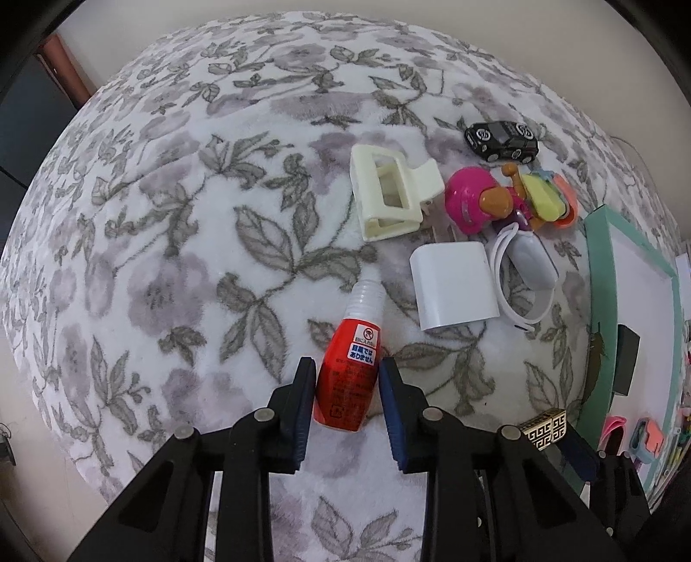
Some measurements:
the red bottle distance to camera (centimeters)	11
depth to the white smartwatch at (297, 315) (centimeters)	no white smartwatch in this image
